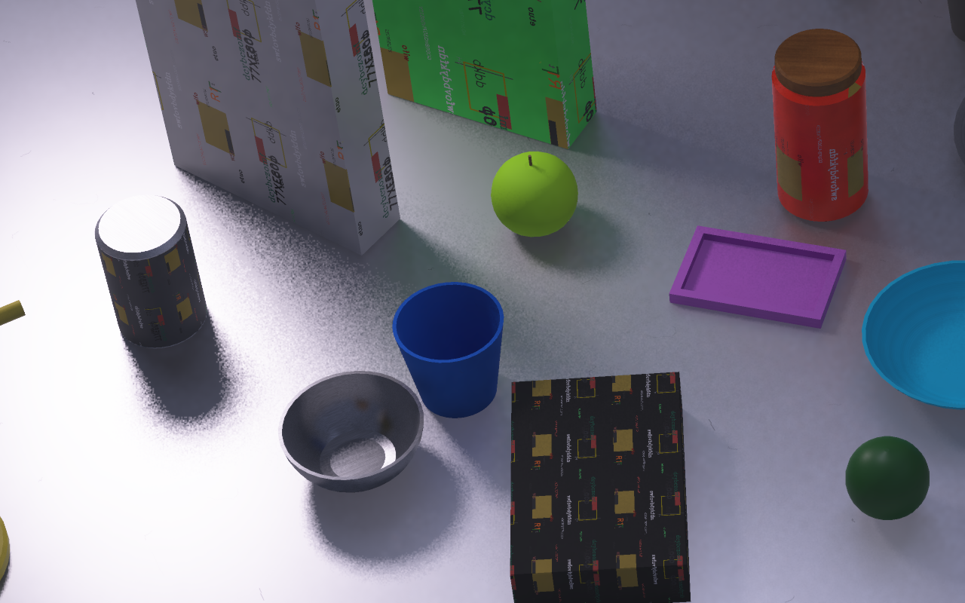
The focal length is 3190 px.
**How far is the ball near x=887, y=478 from me, looking through this camera?
1. 2.35 m 2. 1.30 m**
1. 2.35 m

**What's the distance from my viewpoint to the bowl near x=351, y=430?
1. 2.51 m 2. 4.58 m 3. 1.37 m**
1. 2.51 m

**how far the tray near x=758, y=277 from the spot at x=166, y=205
1. 0.84 m 2. 0.27 m 3. 0.48 m 4. 0.16 m**
3. 0.48 m

**The box near x=598, y=491: more than 4 m from the lens or not?
1. Yes 2. No**
2. No

